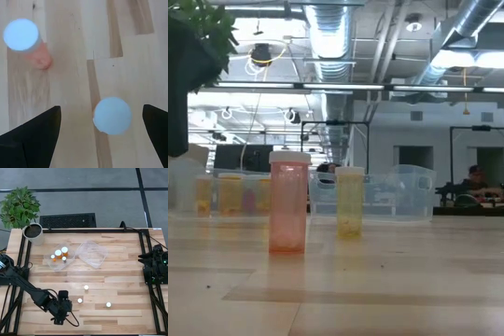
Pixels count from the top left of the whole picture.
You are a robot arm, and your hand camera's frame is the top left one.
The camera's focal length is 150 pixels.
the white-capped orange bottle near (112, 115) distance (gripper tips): 0.4 inches
